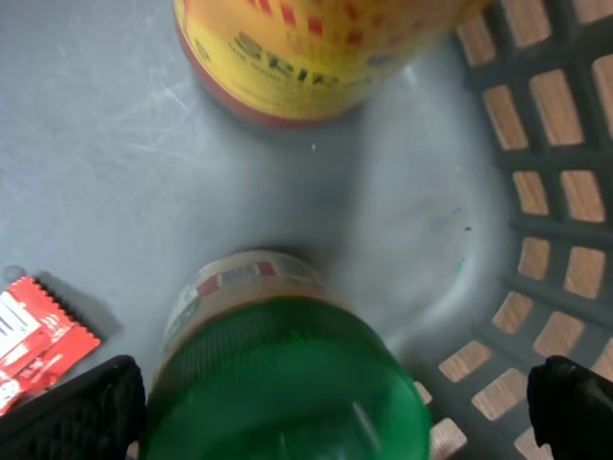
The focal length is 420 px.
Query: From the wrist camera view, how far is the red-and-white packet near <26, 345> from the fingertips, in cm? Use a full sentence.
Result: The distance separating the red-and-white packet near <26, 345> from the fingertips is 10.8 centimeters.
